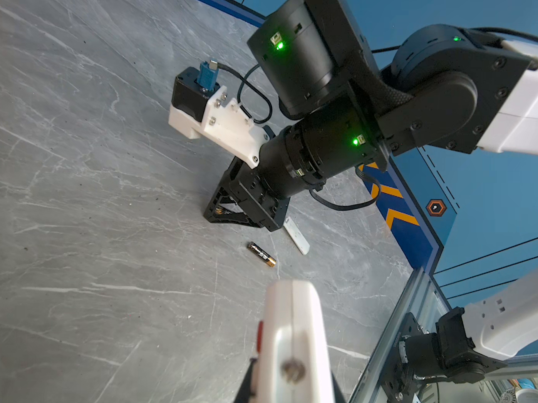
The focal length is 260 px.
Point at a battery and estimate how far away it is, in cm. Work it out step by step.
Location: (253, 245)
Opposite edges: (248, 243), (275, 265)
Span in pixels = √((275 − 248)² + (265 − 243)²) = 35 px
True span ≈ 4.6 cm
Depth = focal length × true span ÷ span in pixels = 260 × 4.6 ÷ 35 = 34.2 cm
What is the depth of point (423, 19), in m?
0.596
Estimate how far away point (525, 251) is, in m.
0.589
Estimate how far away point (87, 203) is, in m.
0.239
